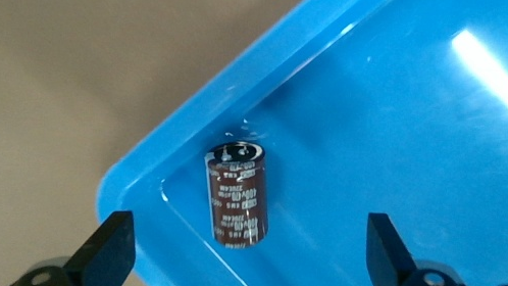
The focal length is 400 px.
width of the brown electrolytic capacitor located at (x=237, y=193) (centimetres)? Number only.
2.6

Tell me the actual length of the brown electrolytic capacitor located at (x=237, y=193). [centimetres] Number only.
4.9

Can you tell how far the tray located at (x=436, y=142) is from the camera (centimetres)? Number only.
18.9

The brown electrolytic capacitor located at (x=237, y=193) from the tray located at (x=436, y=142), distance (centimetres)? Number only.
9.8

